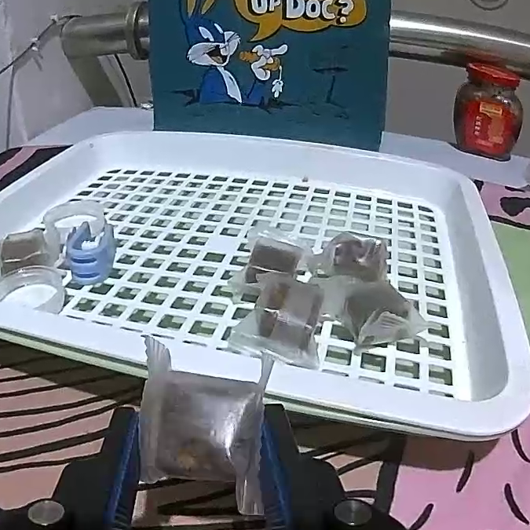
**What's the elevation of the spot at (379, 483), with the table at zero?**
0.0 centimetres.

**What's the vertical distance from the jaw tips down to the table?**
5.1 centimetres.

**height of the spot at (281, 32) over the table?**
11.0 centimetres.

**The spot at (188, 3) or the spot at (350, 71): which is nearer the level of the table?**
The spot at (350, 71).

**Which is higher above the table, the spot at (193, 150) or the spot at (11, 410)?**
The spot at (193, 150).

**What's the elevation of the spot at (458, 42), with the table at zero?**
11.4 centimetres.

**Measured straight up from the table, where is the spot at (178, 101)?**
2.9 centimetres.

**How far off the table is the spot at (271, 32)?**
10.9 centimetres.

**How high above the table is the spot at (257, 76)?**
6.0 centimetres.

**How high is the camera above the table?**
15.7 centimetres.

